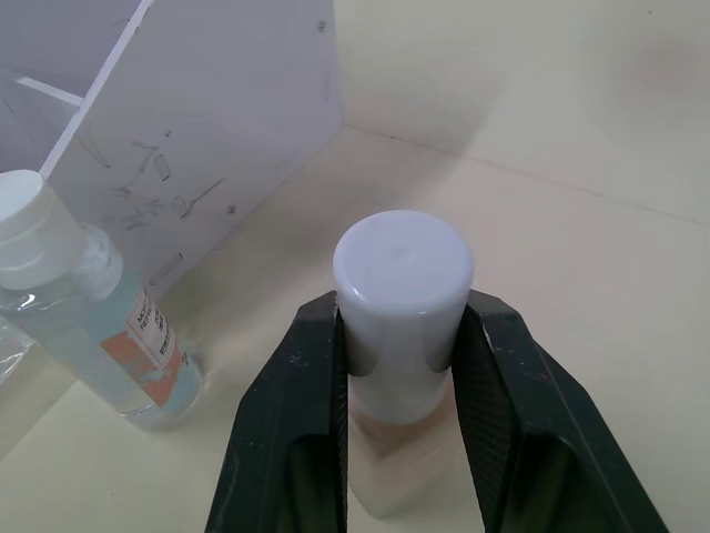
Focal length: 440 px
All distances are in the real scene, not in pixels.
The distance separating the spot at pixel (597, 415) and the spot at pixel (133, 22) is roughly 17 centimeters.
As the crow flies, the spot at pixel (161, 49) to the spot at pixel (315, 96) is 11 centimeters.
From the viewpoint of this photo, the spot at pixel (133, 22) is 15 centimeters away.
The spot at pixel (242, 255) lies at roughly 23 centimeters from the camera.
The camera's distance to the spot at pixel (143, 162) comes out to 17 centimeters.
The scene depth at the spot at pixel (316, 139) is 27 centimeters.
